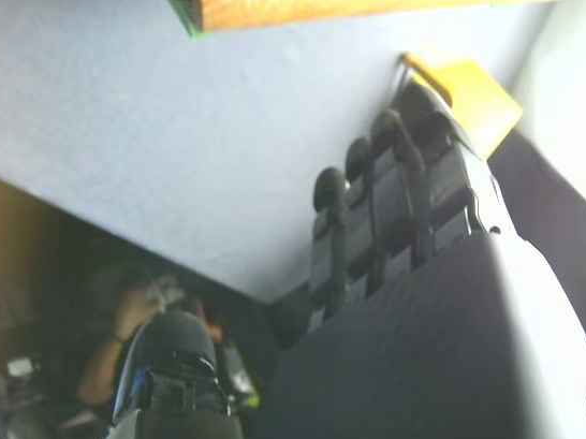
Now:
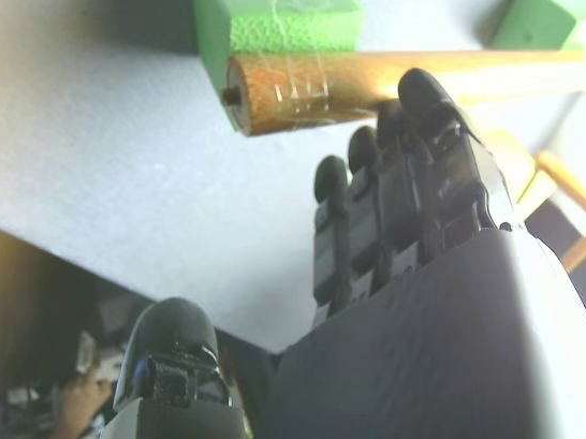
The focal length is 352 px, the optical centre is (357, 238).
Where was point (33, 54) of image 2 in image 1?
out of view
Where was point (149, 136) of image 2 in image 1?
[112, 63]
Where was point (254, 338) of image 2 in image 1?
[245, 287]
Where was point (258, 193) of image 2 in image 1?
[229, 127]
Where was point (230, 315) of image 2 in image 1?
[217, 262]
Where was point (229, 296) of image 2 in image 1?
[213, 241]
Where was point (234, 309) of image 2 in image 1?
[221, 255]
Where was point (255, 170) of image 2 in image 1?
[223, 100]
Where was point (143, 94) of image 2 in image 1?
[100, 16]
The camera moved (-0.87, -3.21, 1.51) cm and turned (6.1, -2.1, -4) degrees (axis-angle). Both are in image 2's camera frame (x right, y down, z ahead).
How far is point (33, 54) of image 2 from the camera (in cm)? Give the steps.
Match in image 1: out of view, so can't triangulate
Depth by eye ≈ 15.7 cm
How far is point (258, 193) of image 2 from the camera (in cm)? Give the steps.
Match in image 1: (229, 127)
Lens distortion: small
Corrected for the turn = (229, 127) rotated by (-6.1, 2.1, 4) degrees = (253, 160)
Disparity in y = 160 - 193 = -33 px
Pixels from centre = 160 - 238 = -78 px
Depth = (focal length * move down - pixels from centre * move ahead) / disparity = (352 * (-3.21) - (-78) * 1.51) / (-33) = (-1129.92 - (-117.78)) / (-33) = -1012.14 / (-33) = 30.7 cm
